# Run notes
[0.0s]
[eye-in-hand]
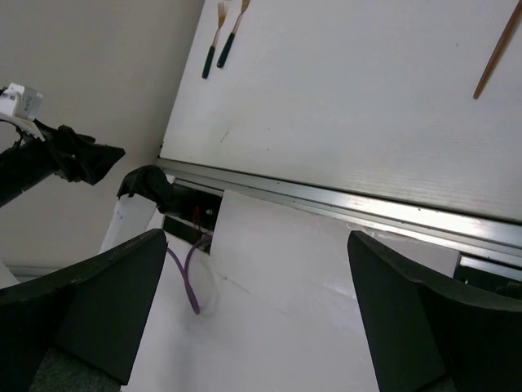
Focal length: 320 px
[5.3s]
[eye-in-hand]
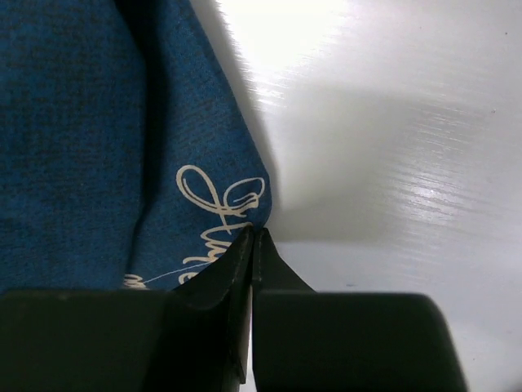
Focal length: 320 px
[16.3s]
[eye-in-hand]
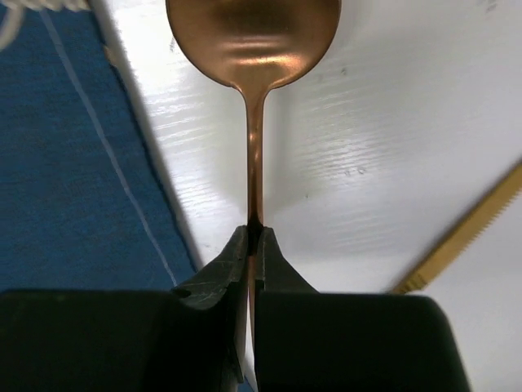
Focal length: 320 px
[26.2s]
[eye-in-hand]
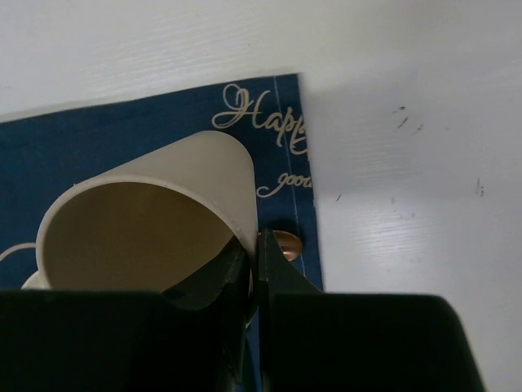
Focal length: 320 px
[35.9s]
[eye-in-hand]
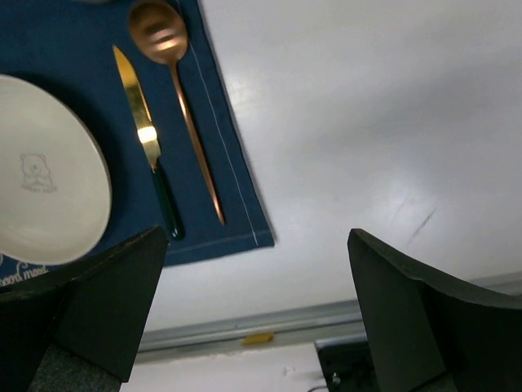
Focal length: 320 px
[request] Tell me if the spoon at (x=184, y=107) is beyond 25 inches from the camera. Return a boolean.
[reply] false
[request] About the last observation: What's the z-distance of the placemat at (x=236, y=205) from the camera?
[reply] 12.9 inches
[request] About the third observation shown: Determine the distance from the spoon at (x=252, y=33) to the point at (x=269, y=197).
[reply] 3.0 inches
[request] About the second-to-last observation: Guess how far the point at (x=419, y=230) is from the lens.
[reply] 11.2 inches
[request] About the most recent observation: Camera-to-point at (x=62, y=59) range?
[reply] 11.8 inches
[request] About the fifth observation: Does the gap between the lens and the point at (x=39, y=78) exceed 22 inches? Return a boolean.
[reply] false
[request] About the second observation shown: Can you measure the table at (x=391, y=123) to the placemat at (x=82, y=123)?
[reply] 4.1 inches
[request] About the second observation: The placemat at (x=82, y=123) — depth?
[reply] 4.1 inches
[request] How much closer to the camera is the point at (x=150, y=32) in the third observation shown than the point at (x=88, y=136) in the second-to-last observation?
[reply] 6.4 inches
